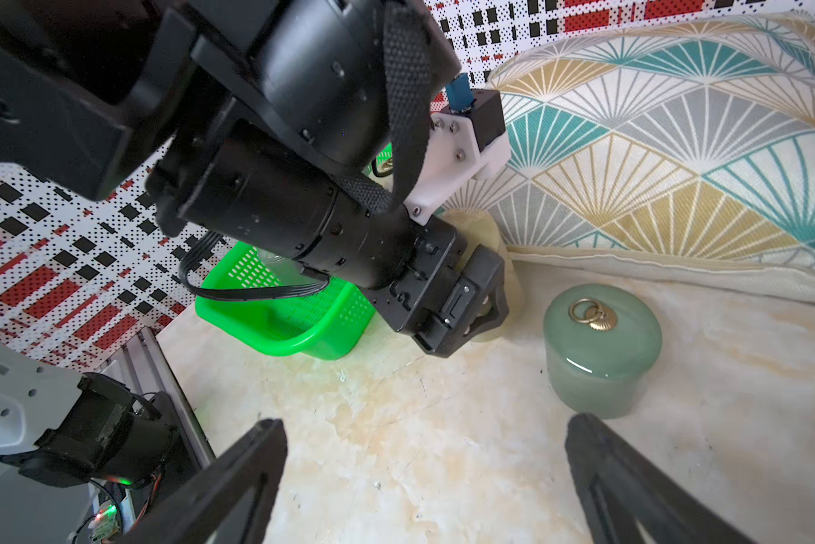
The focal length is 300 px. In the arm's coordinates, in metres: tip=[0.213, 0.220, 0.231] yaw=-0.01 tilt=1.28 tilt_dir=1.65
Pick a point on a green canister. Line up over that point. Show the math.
Green canister: pixel (602, 331)
Going straight down, the gripper lands at: (507, 541)
Gap right in the image: about 0.102 m
Gap up in the image: about 0.099 m
Image right, in the arm's axes = (cos(yaw), sin(yaw)) = (cos(-0.01), sin(-0.01)) = (1.000, -0.010)
Image up, in the arm's axes = (-sin(yaw), cos(yaw)) = (0.010, 1.000)
Move = gap right * image right + gap up * image up = 0.102 * (1.000, -0.010) + 0.099 * (0.010, 1.000) = (0.103, 0.098) m
Target = tip + move = (0.213, 0.220) + (0.103, 0.098) = (0.316, 0.318) m
Distance to move = sqrt(0.103^2 + 0.098^2) = 0.142 m
Lined up already (within 0.02 m)? 0.142 >= 0.02, so no
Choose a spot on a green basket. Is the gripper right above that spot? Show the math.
Green basket: pixel (334, 322)
Going straight down, the gripper lands at: (507, 541)
Gap right in the image: about -0.140 m
Gap up in the image: about 0.163 m
Image right, in the arm's axes = (cos(yaw), sin(yaw)) = (cos(-0.01), sin(-0.01)) = (1.000, -0.010)
Image up, in the arm's axes = (-sin(yaw), cos(yaw)) = (0.010, 1.000)
Move = gap right * image right + gap up * image up = -0.140 * (1.000, -0.010) + 0.163 * (0.010, 1.000) = (-0.138, 0.164) m
Target = tip + move = (0.213, 0.220) + (-0.138, 0.164) = (0.075, 0.384) m
Distance to move = sqrt((-0.138)^2 + 0.164^2) = 0.214 m
Lined up (within 0.02 m)? 0.214 >= 0.02, so no
